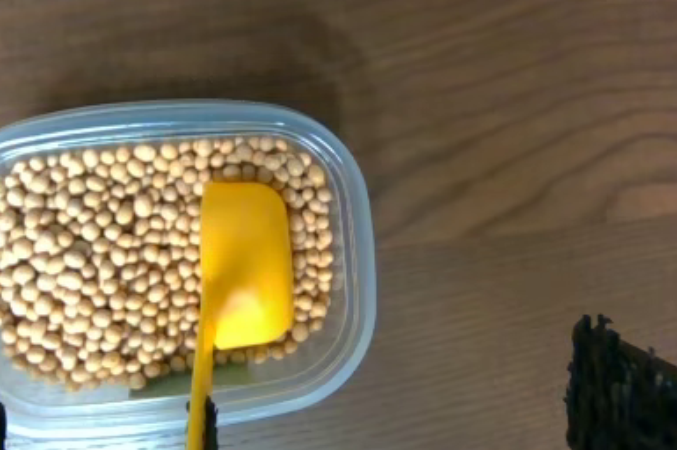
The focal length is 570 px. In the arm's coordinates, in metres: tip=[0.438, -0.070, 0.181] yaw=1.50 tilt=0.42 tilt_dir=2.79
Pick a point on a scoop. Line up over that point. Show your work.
Scoop: at (243, 232)
Where the gripper would land: (225, 281)
Error right in the picture ~ 0.007 m
Error up in the picture ~ 0.018 m
Picture right, in the arm's axes = (cos(yaw), sin(yaw)) = (cos(1.50), sin(1.50)) = (0.071, 0.997)
Picture up, in the arm's axes = (-sin(yaw), cos(yaw)) = (-0.997, 0.071)
Move = error right * picture right + error up * picture up = 0.007 * (0.071, 0.997) + 0.018 * (-0.997, 0.071) = (-0.017, 0.008) m
Target = tip + move = (0.438, -0.070) + (-0.017, 0.008) = (0.421, -0.062) m
Length of the move = sqrt((-0.017)**2 + 0.008**2) = 0.019 m
Lined up before moving (within 0.02 m)? 0.019 < 0.02, so yes
